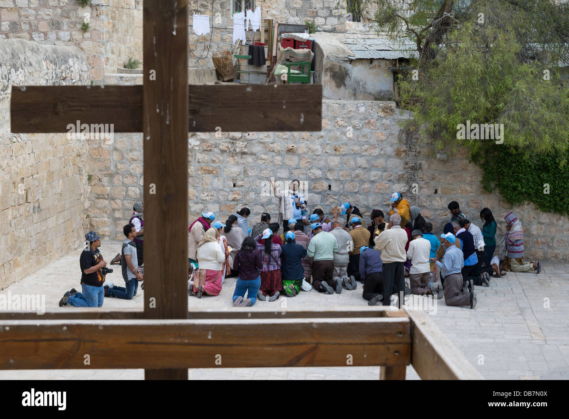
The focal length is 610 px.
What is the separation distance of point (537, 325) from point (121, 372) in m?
6.06

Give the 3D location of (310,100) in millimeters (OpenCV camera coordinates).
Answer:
(121, -517, 2887)

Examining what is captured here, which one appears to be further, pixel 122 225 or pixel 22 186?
pixel 122 225

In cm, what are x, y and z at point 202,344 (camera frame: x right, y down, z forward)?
(-37, 61, 275)

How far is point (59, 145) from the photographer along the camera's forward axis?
11.8 meters

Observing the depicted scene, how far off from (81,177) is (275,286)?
210 inches

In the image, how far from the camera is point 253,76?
17609 millimetres

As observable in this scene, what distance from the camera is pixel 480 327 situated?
355 inches

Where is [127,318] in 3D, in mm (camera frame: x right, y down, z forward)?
(-796, 551, 3100)

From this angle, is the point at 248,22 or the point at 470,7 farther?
the point at 248,22

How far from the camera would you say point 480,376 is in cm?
244

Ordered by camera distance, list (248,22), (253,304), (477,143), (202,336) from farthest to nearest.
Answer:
(248,22)
(477,143)
(253,304)
(202,336)

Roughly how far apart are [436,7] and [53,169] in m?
8.26

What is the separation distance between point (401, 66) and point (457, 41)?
2.11 meters

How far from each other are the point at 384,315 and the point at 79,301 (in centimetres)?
698

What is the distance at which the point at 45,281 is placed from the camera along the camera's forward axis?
10.5 m

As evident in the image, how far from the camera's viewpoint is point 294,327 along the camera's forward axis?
9.35 ft

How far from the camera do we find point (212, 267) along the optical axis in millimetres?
10031

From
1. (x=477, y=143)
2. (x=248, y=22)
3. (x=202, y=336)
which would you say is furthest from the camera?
(x=248, y=22)

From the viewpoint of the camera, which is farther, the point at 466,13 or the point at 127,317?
the point at 466,13

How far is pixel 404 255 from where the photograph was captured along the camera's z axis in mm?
9438

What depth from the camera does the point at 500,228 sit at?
12.7 metres

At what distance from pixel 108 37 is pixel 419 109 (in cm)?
707
